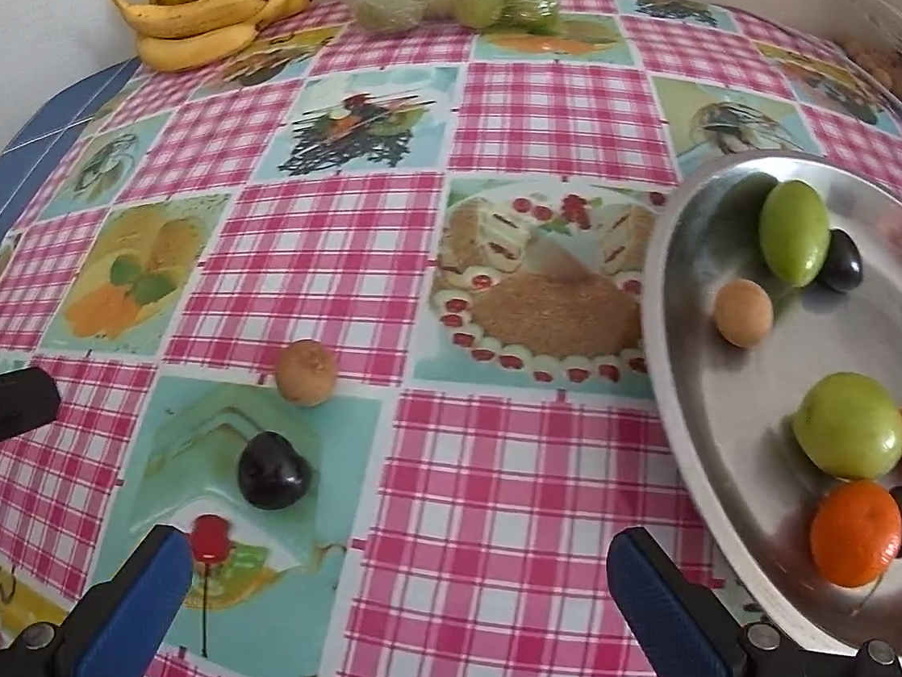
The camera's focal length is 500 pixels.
Q1. If the small brown fruit at pixel (306, 373) were pushed sideways until it fit snugly against the green oval fruit at pixel (795, 231), which way would it travel in the photo, right or left?
A1. right

Q2. Suppose the tan ball is centered in the frame; which way should the camera turn to center the dark plum instead, right or left?
A2. left

Q3. Pulling a string tight with the dark plum as the anchor and the green oval fruit at pixel (795, 231) as the far end, which way does it stretch in the image, left or right?
A3. right

Q4. If detections are sorted by top-left-origin y in ascending order, which comes first, the tan ball or the dark plum?
A4. the tan ball

Q5. If someone at the camera is told to take the leftmost of the two, which do they pick, the tan ball or the small brown fruit at pixel (306, 373)?
A5. the small brown fruit

